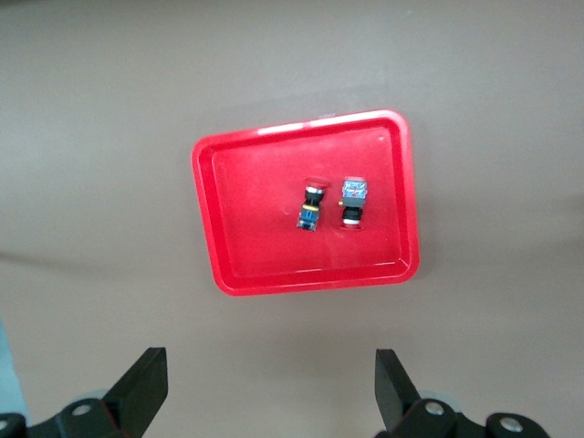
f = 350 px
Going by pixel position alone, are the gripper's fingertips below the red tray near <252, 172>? yes
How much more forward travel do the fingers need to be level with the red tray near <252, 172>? approximately 16.4 in
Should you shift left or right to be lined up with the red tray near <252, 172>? left
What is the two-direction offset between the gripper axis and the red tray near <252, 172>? left 2.3 in, up 4.2 in
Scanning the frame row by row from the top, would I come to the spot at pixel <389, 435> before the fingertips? no
